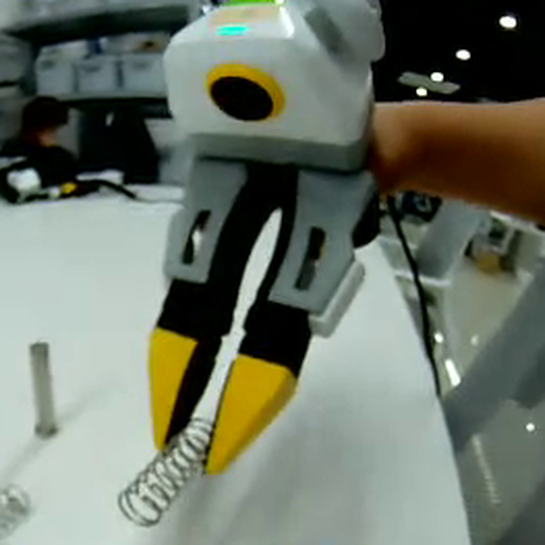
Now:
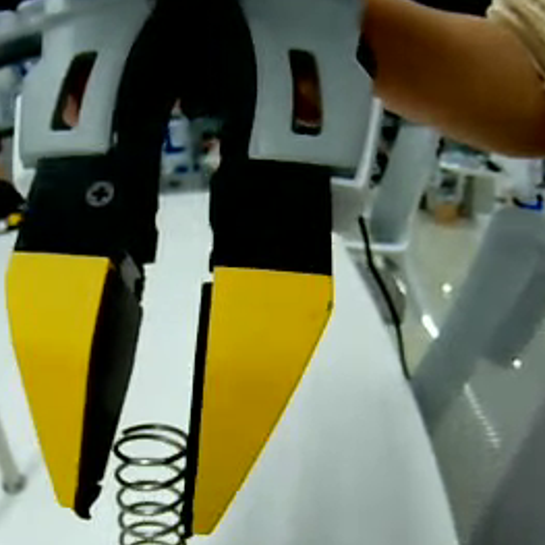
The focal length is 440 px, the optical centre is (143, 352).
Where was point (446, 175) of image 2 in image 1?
[496, 225]
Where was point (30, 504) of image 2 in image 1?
[63, 449]
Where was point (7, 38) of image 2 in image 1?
[87, 12]
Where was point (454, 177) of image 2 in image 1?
[504, 228]
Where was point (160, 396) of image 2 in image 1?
hidden
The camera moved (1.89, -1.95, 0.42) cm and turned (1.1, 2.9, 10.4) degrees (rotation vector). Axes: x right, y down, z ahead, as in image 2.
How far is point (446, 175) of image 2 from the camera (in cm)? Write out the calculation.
Same point in image 1: (496, 225)
Lens distortion: too large to triangulate
Depth: about 395.6 cm
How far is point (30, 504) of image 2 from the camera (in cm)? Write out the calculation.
Same point in image 1: (63, 449)
Lens distortion: too large to triangulate
Depth: about 24.2 cm
